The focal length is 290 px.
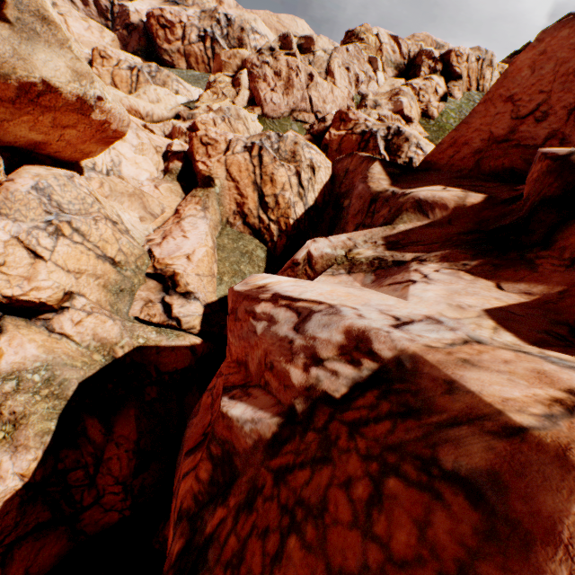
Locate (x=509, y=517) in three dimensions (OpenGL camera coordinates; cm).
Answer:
(162, -168, -209)

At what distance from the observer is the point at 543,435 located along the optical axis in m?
2.43

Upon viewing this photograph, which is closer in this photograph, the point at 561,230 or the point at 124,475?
the point at 561,230

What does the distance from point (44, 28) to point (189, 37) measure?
84541 mm

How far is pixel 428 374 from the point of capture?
392cm

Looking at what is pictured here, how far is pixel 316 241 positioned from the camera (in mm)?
13836

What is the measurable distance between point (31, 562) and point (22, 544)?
2.11 feet

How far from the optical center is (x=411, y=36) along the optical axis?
48500 mm

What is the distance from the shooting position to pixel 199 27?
73.4 m

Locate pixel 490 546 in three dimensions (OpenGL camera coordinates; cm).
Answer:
(143, -183, -203)

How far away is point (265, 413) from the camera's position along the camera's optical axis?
16.6 ft

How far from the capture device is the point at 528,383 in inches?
132

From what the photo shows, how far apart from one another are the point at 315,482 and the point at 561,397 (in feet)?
9.30

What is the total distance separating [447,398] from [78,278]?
1460cm

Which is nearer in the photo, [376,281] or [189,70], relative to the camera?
[376,281]

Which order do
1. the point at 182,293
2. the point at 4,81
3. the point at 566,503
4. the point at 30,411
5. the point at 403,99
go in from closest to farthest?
the point at 566,503, the point at 30,411, the point at 4,81, the point at 182,293, the point at 403,99

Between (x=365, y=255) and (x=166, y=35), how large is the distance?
94206mm

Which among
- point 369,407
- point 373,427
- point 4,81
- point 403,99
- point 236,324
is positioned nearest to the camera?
point 373,427

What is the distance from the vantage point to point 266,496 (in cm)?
393

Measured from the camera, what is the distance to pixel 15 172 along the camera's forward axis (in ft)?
42.4

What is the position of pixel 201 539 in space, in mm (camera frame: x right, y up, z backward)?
(-1225, -3599, -4105)

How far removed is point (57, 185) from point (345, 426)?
15.9 meters

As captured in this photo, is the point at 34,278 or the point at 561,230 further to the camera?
the point at 34,278
